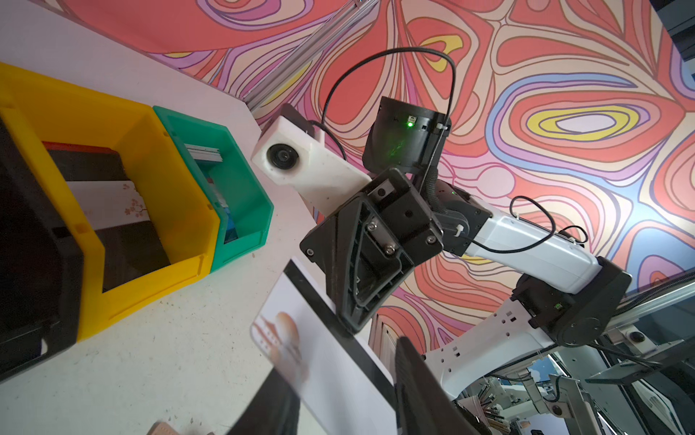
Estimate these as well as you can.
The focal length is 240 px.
Is the yellow bin at (x=109, y=199) farther from the left or right edge of the photo?
right
If the arm reached for the image centre instead of the yellow bin at (x=109, y=199), which way would it be off from the yellow bin at (x=109, y=199), right or left?
right
Starting at the middle of the photo, does the path to the green bin at (x=205, y=154) head away from or towards the left border?
towards
